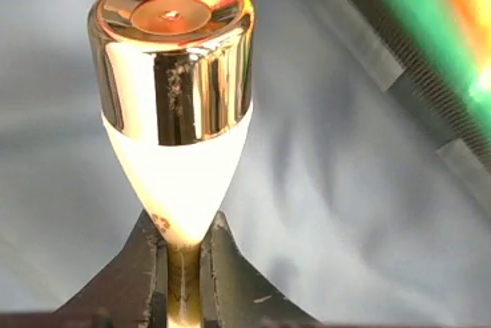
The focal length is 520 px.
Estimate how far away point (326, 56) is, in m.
0.264
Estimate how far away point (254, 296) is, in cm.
8.5
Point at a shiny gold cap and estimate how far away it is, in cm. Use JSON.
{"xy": [169, 35], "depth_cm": 8.9}
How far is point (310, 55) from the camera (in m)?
0.265
